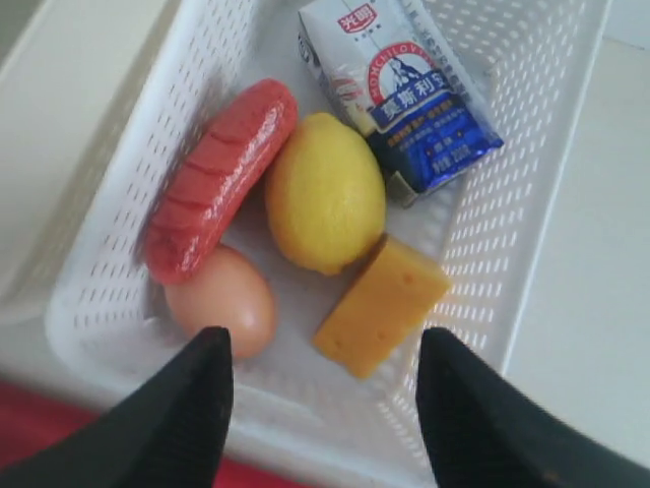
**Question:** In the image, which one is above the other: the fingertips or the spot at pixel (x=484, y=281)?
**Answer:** the spot at pixel (x=484, y=281)

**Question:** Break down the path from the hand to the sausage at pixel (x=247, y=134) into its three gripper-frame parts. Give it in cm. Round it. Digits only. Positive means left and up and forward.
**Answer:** 3, 4, 10

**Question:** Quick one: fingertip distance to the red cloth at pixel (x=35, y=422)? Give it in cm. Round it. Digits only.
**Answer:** 17

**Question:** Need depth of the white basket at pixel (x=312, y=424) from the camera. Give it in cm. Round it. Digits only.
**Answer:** 18

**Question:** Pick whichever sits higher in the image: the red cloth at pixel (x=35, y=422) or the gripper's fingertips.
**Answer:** the gripper's fingertips

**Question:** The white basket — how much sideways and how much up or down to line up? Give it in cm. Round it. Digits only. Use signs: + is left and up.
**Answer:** 0, -6

